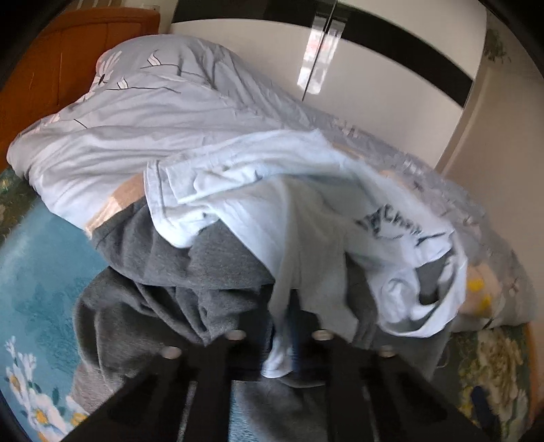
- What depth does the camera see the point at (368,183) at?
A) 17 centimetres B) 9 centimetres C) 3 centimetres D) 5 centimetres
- A)
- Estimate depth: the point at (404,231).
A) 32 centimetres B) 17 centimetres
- B)
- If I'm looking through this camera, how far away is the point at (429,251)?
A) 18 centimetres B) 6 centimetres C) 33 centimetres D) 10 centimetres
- A)
